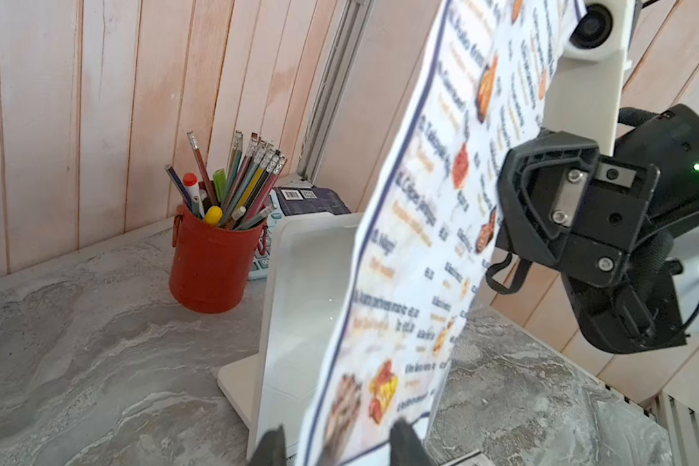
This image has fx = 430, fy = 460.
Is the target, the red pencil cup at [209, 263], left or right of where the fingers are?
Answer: Left
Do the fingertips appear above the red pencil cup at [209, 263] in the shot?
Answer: No
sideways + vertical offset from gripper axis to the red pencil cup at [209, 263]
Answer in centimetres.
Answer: 13.9 centimetres left, 18.4 centimetres down
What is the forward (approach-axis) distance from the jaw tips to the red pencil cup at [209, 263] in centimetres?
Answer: About 32.7 centimetres
